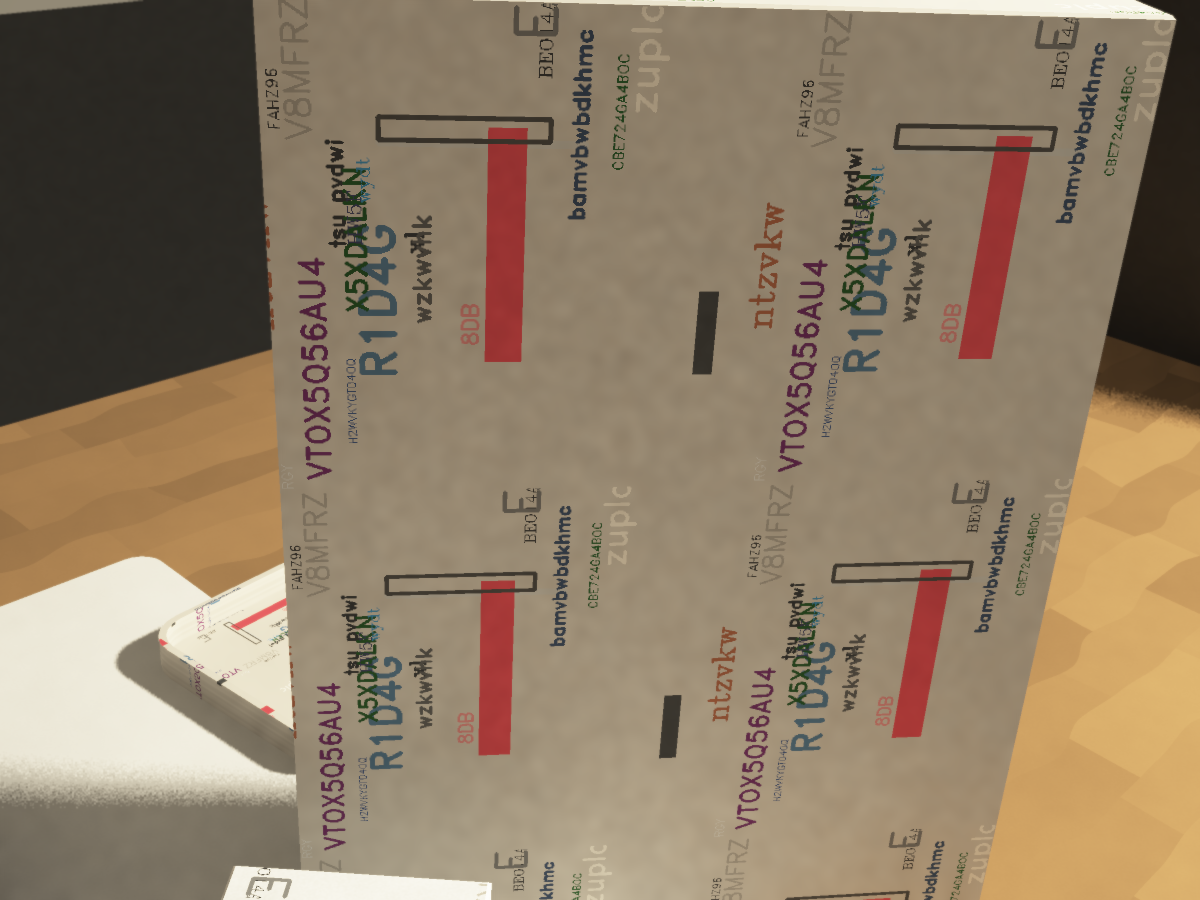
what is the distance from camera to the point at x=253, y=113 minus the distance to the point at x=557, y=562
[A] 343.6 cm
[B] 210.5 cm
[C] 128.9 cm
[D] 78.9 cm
[A] 343.6 cm

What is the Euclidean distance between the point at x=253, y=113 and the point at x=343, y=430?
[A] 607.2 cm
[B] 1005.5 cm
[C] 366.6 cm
[C] 366.6 cm

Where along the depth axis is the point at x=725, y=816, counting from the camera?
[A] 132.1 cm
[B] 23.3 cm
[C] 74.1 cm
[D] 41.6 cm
[D] 41.6 cm

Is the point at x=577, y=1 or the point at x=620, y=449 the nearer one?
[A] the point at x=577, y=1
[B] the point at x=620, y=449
[A] the point at x=577, y=1

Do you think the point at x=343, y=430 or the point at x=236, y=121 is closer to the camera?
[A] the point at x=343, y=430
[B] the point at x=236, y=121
[A] the point at x=343, y=430

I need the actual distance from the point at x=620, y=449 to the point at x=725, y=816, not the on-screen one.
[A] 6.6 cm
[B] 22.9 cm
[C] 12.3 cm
[C] 12.3 cm

